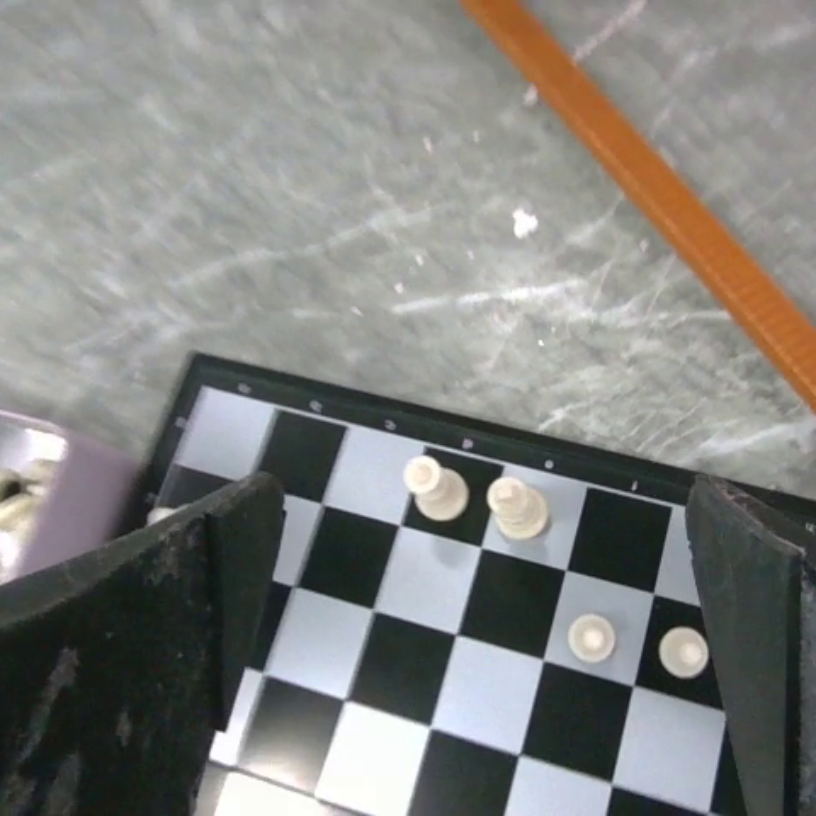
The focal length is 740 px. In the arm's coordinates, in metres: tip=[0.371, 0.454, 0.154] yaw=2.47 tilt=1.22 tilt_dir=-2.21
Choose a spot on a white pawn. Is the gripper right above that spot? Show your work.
White pawn: at (515, 502)
Going straight down, the gripper lands at: (530, 572)
Gap right in the picture ≈ -0.004 m
Gap up in the picture ≈ 0.021 m
Picture right, in the arm's axes = (cos(yaw), sin(yaw)) = (cos(2.47), sin(2.47)) = (-0.783, 0.622)
Picture up, in the arm's axes = (-sin(yaw), cos(yaw)) = (-0.622, -0.783)
Move = gap right * picture right + gap up * picture up = -0.004 * (-0.783, 0.622) + 0.021 * (-0.622, -0.783) = (-0.010, -0.019) m
New position = tip + move = (0.371, 0.454) + (-0.010, -0.019) = (0.361, 0.435) m
Distance to move = sqrt((-0.010)^2 + (-0.019)^2) = 0.021 m
Lined up (within 0.02 m)? 0.021 >= 0.02, so no
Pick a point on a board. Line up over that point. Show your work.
Board: at (425, 706)
Going straight down, the gripper lands at: (530, 572)
Gap right in the picture ≈ -0.037 m
Gap up in the picture ≈ -0.045 m
Picture right, in the arm's axes = (cos(yaw), sin(yaw)) = (cos(2.47), sin(2.47)) = (-0.783, 0.622)
Picture up, in the arm's axes = (-sin(yaw), cos(yaw)) = (-0.622, -0.783)
Move = gap right * picture right + gap up * picture up = -0.037 * (-0.783, 0.622) + (-0.045) * (-0.622, -0.783) = (0.057, 0.012) m
New position = tip + move = (0.371, 0.454) + (0.057, 0.012) = (0.428, 0.466) m
Distance to move = sqrt(0.057^2 + 0.012^2) = 0.058 m
Lined up to begin with (within 0.02 m)? 0.058 >= 0.02, so no
